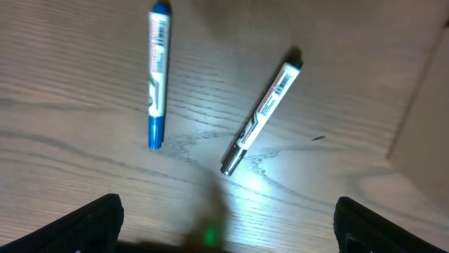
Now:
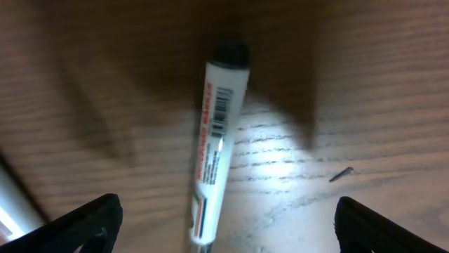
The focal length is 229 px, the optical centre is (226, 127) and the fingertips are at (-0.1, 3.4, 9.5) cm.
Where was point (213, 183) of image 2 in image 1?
[265, 115]
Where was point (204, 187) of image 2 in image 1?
[259, 116]
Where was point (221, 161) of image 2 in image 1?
[273, 106]
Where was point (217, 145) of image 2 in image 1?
[275, 97]
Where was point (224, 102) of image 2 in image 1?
[286, 80]
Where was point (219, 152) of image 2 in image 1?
[274, 101]
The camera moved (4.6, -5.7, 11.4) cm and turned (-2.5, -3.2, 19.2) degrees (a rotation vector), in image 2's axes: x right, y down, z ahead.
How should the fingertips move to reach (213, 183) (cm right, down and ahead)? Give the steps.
In image 1: (265, 115)
Lens distortion: small
Without the rotation = (265, 115) rotated by (2.5, 3.2, -19.2) degrees = (270, 90)
Shift in y = 90 − 183 = -93 px
Pixels from centre = 90 − 127 = -37 px
Depth = (focal length × move down − pixels from centre × move ahead) ÷ shift = (229 × (-5.7) − (-37) × 11.4) ÷ (-93) = (-1305.3 − (-421.8)) ÷ (-93) = -883.5 ÷ (-93) = 9.5 cm
Right of the camera = (x − centre x) × depth ÷ focal length = (213 − 226) × 9.5 ÷ 229 = -0.5 cm
Down from the camera = (y − centre y) × depth ÷ focal length = (183 − 127) × 9.5 ÷ 229 = 2.3 cm
Offset = (right, down, depth) − fingertips = (-0.5, 2.3, 9.5) − (-0.1, 3.4, 9.5) = (-0.4, -1.1, 0.0) cm
Would closing now pinch that exact spot? yes
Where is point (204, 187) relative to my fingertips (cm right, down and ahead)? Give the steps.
In image 1: (259, 116)
Lens distortion: small
Without the rotation = (259, 116) rotated by (2.5, 3.2, -19.2) degrees = (265, 93)
Shift in y = 93 − 187 = -94 px
Pixels from centre = 93 − 127 = -34 px
Depth = (focal length × move down − pixels from centre × move ahead) ÷ shift = (229 × (-5.7) − (-34) × 11.4) ÷ (-94) = (-1305.3 − (-387.6)) ÷ (-94) = -917.7 ÷ (-94) = 9.8 cm
Right of the camera = (x − centre x) × depth ÷ focal length = (204 − 226) × 9.8 ÷ 229 = -0.9 cm
Down from the camera = (y − centre y) × depth ÷ focal length = (187 − 127) × 9.8 ÷ 229 = 2.6 cm
Offset = (right, down, depth) − fingertips = (-0.9, 2.6, 9.8) − (-0.1, 3.4, 9.5) = (-0.8, -0.8, 0.3) cm
Would closing now pinch that exact spot? maybe
